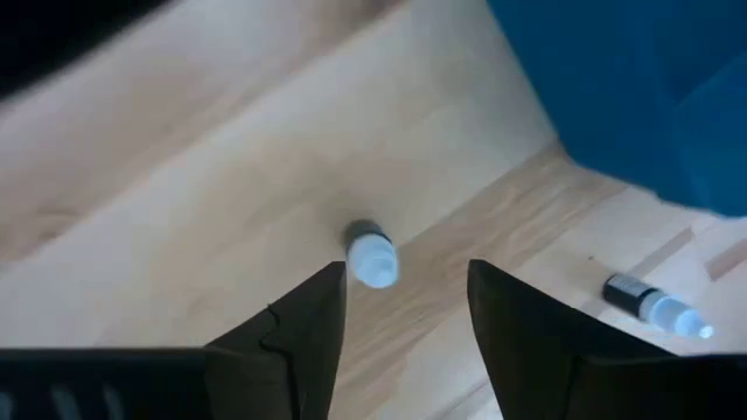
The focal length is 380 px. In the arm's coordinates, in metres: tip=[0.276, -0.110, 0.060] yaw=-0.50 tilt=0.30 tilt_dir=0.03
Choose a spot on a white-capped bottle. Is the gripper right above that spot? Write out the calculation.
White-capped bottle: at (371, 259)
Spot straight below the gripper: (384, 252)
Offset right in the picture ≈ -0.005 m
Offset up in the picture ≈ -0.002 m
Picture right, in the arm's axes = (cos(yaw), sin(yaw)) = (cos(-0.50), sin(-0.50)) = (0.878, -0.479)
Picture up, in the arm's axes = (-sin(yaw), cos(yaw)) = (0.479, 0.878)
Move = offset right × picture right + offset up × picture up = -0.005 × (0.878, -0.479) + (-0.002) × (0.479, 0.878) = (-0.005, 0.001) m
New position = tip + move = (0.276, -0.110) + (-0.005, 0.001) = (0.271, -0.109) m
Distance to move = √((-0.005)² + 0.001²) = 0.005 m
Lined up (within 0.02 m)? 0.005 < 0.02, so yes
